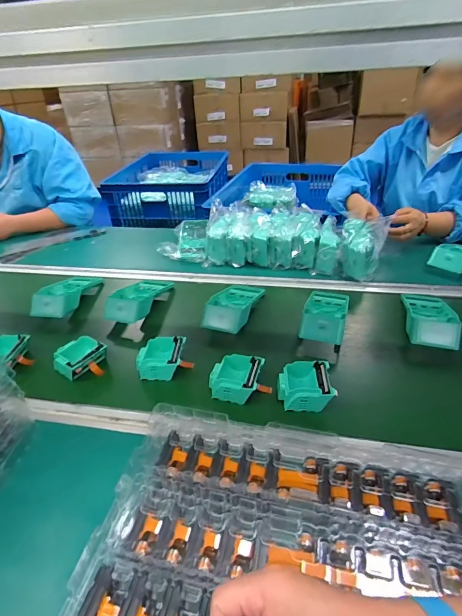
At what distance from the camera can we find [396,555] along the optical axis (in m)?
0.351

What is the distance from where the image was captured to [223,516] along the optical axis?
381mm

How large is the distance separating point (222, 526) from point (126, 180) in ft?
6.332

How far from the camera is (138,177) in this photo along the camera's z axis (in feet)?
6.694

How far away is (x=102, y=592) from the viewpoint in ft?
1.041

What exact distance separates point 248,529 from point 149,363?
1.038 ft

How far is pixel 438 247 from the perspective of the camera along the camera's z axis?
0.928 meters

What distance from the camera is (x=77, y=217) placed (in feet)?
4.220

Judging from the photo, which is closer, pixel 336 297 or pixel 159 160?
pixel 336 297

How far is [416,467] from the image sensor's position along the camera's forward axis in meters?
0.415

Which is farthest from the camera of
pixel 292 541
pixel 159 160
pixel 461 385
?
pixel 159 160

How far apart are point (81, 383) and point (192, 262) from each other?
1.614ft

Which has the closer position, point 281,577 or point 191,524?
point 281,577

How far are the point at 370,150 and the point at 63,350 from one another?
4.086 ft

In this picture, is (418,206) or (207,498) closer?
(207,498)

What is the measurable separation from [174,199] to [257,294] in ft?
3.350

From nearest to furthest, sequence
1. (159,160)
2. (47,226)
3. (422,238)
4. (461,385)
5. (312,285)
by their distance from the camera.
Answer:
1. (461,385)
2. (312,285)
3. (422,238)
4. (47,226)
5. (159,160)

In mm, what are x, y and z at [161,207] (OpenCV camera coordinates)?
(-330, -477, 1699)

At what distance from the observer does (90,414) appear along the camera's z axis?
56.4cm

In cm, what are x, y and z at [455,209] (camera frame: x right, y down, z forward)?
(67.8, -29.8, 108.7)

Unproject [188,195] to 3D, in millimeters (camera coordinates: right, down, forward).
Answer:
(-198, -517, 1661)

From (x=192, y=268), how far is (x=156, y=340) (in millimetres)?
404

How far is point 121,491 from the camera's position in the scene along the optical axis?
39.5 cm
